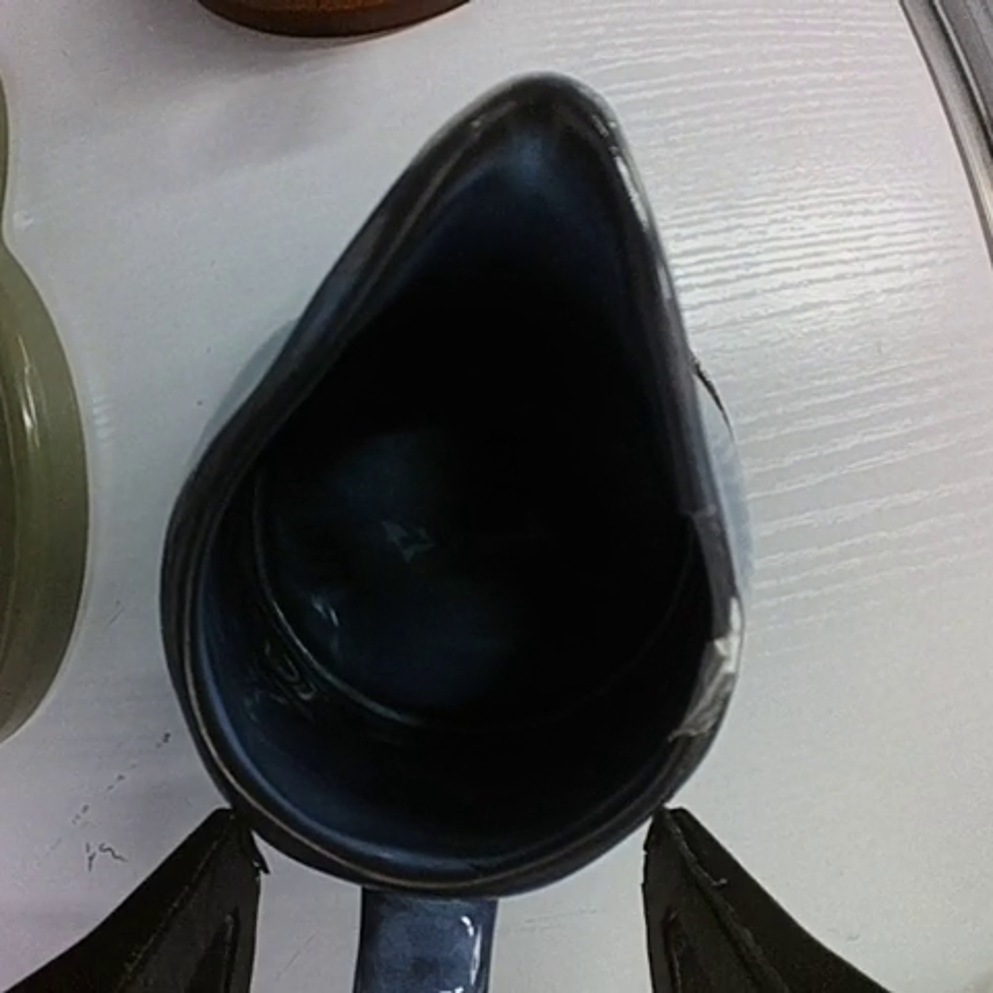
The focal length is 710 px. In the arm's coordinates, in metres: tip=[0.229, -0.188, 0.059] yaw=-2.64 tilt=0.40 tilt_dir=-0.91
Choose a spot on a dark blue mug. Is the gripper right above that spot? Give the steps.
Dark blue mug: pixel (456, 559)
Going straight down, the gripper lands at: (468, 735)
Offset right in the image ~ -0.003 m
Offset up in the image ~ 0.036 m
Image right, in the arm's axes = (cos(yaw), sin(yaw)) = (cos(-2.64), sin(-2.64)) = (-0.877, -0.481)
Image up, in the arm's axes = (-sin(yaw), cos(yaw)) = (0.481, -0.877)
Move = offset right * image right + offset up * image up = -0.003 * (-0.877, -0.481) + 0.036 * (0.481, -0.877) = (0.020, -0.030) m
New position = tip + move = (0.229, -0.188) + (0.020, -0.030) = (0.249, -0.218) m
Distance to move = sqrt(0.020**2 + (-0.030)**2) = 0.036 m
Lined up (within 0.02 m)? 0.036 >= 0.02, so no
